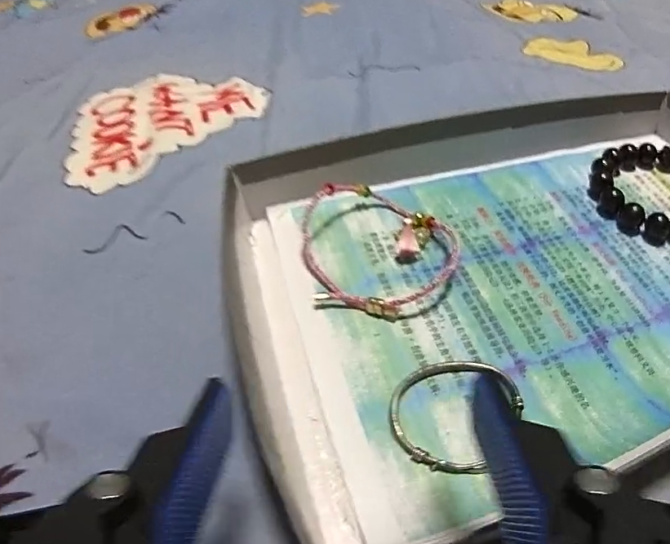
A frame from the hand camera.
estimated depth of the point at 428,340 - 19.6 centimeters.
the point at 22,11 distance from lens - 59.9 centimeters.
range to the point at 91,226 - 25.7 centimeters.
range the point at 91,226 to the point at 250,330 - 13.7 centimeters.
which nearer the point at 527,454 vs the point at 496,395 - The point at 527,454.
the point at 357,537 depth estimate - 14.2 centimeters.
the point at 250,330 camera depth - 18.2 centimeters.
Distance (the point at 357,537, the point at 527,454) - 8.1 centimeters.
